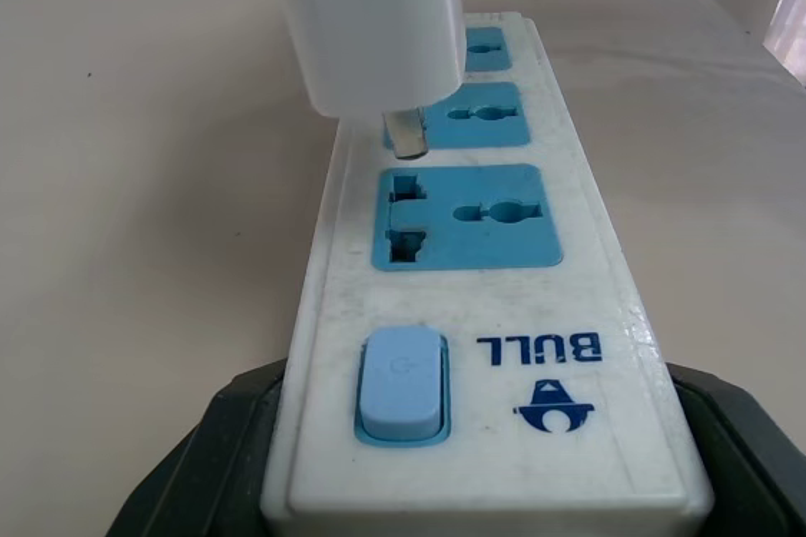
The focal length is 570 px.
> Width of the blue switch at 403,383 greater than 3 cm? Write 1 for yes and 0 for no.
0
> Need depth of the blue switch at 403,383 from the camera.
About 76 mm.
